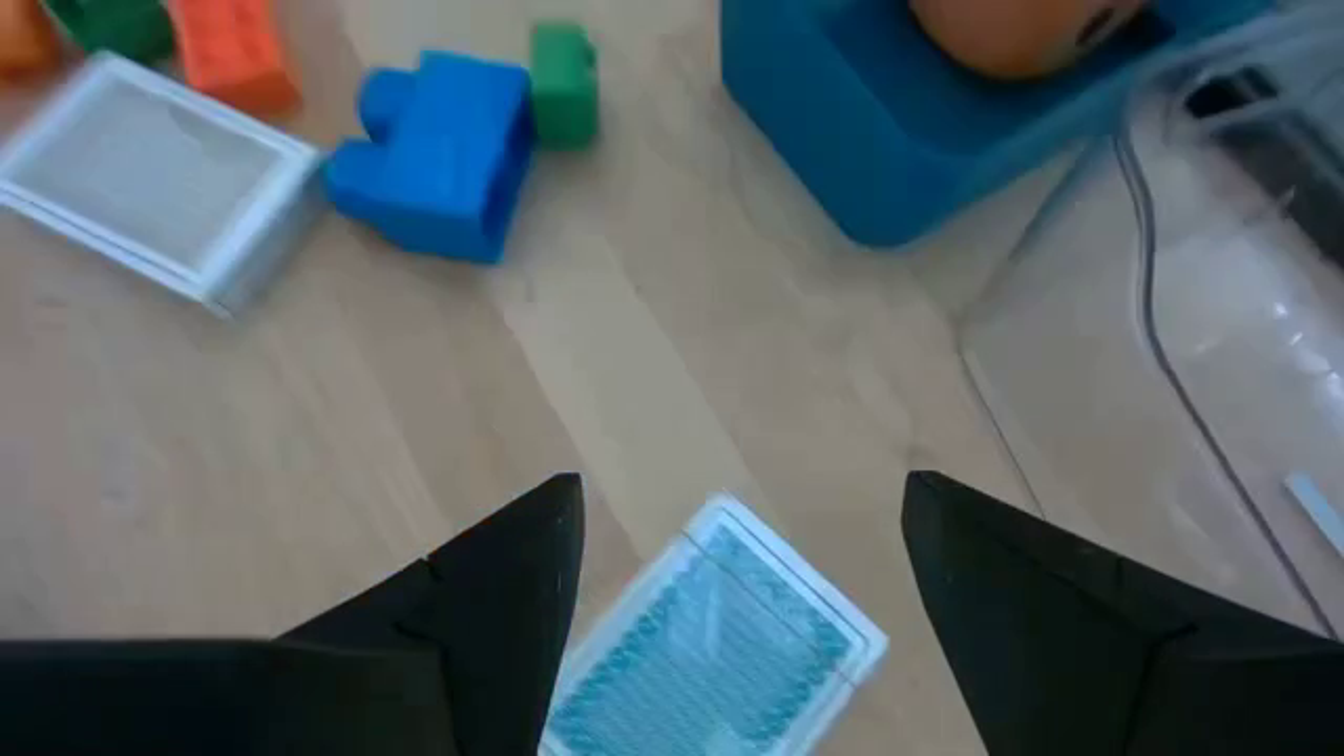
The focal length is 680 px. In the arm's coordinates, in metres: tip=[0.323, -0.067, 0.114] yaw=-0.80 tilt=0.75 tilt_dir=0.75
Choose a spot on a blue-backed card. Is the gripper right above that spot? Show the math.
Blue-backed card: pixel (719, 633)
Going straight down, the gripper lands at: (700, 577)
Offset right in the picture: about 0.007 m
Offset up in the picture: about -0.016 m
Picture right, in the arm's axes = (cos(yaw), sin(yaw)) = (cos(-0.80), sin(-0.80)) = (0.697, -0.717)
Picture up, in the arm's axes = (-sin(yaw), cos(yaw)) = (0.717, 0.697)
Move = offset right * picture right + offset up * picture up = 0.007 * (0.697, -0.717) + (-0.016) * (0.717, 0.697) = (-0.007, -0.016) m
Goal = tip + move = (0.323, -0.067) + (-0.007, -0.016) = (0.316, -0.083) m
Length of the move = sqrt((-0.007)^2 + (-0.016)^2) = 0.017 m
Lined up (within 0.02 m)? 0.017 < 0.02, so yes
